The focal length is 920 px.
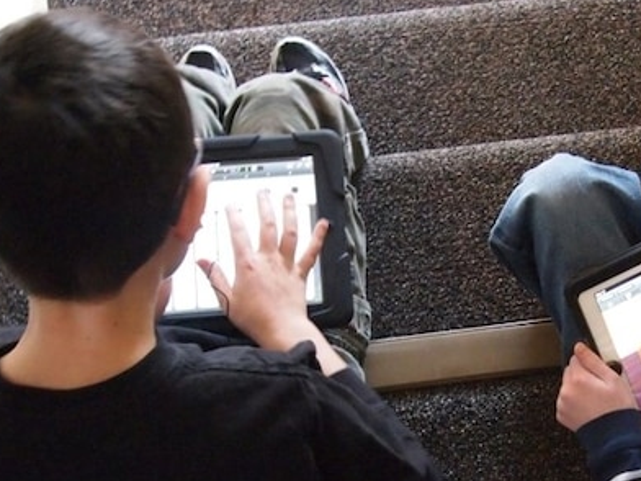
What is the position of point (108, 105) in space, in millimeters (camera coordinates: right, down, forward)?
(-130, -84, 609)

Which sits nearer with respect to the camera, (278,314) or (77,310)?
(77,310)

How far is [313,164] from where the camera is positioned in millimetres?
990

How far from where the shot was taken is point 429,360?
3.38 feet

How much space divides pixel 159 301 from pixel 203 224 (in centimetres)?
10

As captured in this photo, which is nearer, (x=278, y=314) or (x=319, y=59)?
(x=278, y=314)

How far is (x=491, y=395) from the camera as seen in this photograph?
101cm

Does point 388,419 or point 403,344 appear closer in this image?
point 388,419

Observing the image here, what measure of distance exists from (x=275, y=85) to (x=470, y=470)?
52cm

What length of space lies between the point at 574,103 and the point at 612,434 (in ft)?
2.00

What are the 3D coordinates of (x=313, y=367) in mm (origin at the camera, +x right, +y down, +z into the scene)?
(-5, 103, 760)

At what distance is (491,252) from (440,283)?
0.07m

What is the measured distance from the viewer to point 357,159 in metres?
1.18

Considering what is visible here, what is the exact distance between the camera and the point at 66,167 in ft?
1.99

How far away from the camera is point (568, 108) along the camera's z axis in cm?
131

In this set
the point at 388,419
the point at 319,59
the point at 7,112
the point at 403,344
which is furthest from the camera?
the point at 319,59

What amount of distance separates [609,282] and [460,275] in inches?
10.2

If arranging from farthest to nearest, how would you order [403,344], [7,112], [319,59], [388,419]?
[319,59] > [403,344] > [388,419] > [7,112]

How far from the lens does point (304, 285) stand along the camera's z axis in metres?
0.92

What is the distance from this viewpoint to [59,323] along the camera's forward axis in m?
0.69

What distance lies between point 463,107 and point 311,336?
0.57 m

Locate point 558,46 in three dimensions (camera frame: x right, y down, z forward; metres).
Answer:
(0.35, -0.29, 1.32)

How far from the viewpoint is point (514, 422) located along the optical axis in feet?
3.26
